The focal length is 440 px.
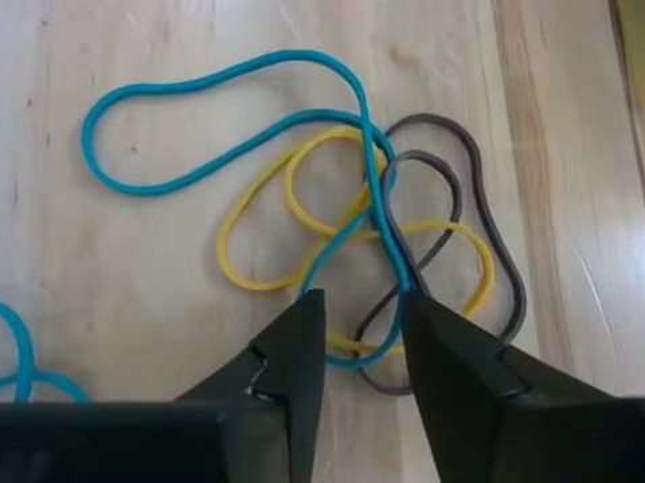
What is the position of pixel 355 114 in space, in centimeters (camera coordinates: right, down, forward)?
(1.0, -3.7, 12.6)

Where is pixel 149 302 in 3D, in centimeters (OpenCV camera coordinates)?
(-4.4, 1.5, 11.2)

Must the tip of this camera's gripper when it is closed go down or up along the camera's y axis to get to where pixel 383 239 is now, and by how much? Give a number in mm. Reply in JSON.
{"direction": "up", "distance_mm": 18}

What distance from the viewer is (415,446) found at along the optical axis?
115mm

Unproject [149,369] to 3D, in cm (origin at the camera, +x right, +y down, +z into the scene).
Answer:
(-4.3, 3.2, 10.9)

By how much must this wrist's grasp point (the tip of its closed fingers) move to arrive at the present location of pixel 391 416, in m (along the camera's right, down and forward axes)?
(0.005, 0.028, 0.006)

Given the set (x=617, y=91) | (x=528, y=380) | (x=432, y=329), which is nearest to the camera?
(x=528, y=380)

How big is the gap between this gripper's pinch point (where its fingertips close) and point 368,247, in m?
0.020

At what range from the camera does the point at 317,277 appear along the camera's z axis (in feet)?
0.389

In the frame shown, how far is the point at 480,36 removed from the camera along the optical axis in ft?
0.449

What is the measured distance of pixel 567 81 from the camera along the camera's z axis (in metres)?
0.139

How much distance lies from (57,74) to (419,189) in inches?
4.09

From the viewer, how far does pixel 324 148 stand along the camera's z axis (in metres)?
0.124

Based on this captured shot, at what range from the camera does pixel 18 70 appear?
0.381 feet

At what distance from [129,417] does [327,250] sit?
86 millimetres

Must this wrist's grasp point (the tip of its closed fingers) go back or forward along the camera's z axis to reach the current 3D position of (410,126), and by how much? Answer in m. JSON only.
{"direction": "forward", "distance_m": 0.020}

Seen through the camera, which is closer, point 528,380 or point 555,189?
point 528,380

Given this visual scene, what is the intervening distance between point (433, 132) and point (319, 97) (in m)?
0.035

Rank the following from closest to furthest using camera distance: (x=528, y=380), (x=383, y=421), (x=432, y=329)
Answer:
(x=528, y=380) → (x=432, y=329) → (x=383, y=421)

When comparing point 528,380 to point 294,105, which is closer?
point 528,380

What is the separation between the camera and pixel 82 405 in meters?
0.035

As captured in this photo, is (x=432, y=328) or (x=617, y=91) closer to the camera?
(x=432, y=328)

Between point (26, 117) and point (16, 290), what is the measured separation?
45 millimetres

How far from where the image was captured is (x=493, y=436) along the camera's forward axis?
0.206 feet

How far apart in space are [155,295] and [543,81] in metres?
0.133

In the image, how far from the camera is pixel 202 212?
117mm

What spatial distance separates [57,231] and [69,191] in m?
0.011
